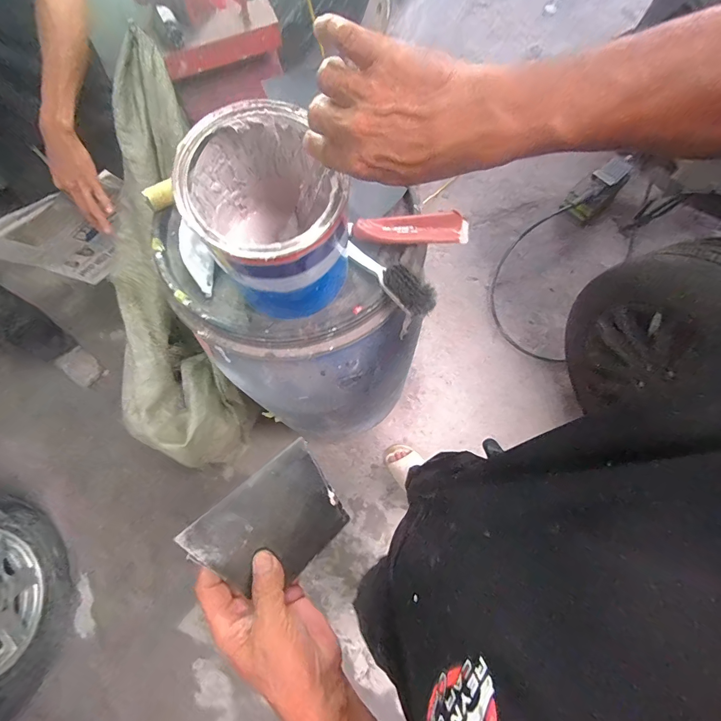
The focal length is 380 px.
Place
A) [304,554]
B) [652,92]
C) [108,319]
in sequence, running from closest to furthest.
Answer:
[652,92]
[304,554]
[108,319]

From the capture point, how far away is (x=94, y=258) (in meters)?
1.007

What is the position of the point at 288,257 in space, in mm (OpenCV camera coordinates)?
(-66, -95, 347)

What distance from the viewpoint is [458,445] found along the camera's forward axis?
1426 mm

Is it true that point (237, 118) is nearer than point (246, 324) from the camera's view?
Yes

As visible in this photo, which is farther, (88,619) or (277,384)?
(88,619)

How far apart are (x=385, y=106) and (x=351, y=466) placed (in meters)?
1.273

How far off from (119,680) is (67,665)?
0.529 feet

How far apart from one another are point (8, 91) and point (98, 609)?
1460mm

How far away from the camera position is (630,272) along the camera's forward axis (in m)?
1.005

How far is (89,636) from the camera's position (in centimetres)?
121.0

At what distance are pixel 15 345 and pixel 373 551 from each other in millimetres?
1456

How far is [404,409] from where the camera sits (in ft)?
4.779

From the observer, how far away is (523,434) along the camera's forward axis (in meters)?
1.464

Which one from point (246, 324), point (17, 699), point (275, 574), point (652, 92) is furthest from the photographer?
point (17, 699)

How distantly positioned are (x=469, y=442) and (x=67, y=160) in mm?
1384

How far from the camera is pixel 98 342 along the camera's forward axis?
4.906 ft

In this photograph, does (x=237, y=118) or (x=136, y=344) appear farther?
(x=136, y=344)

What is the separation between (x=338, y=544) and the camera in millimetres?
1303

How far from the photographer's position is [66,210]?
803 mm

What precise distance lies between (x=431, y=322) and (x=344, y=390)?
91.8 centimetres

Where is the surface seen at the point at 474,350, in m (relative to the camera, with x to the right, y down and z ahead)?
(0.456, -0.039, 1.508)

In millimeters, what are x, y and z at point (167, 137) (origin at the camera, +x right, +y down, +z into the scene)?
(-346, -401, 681)
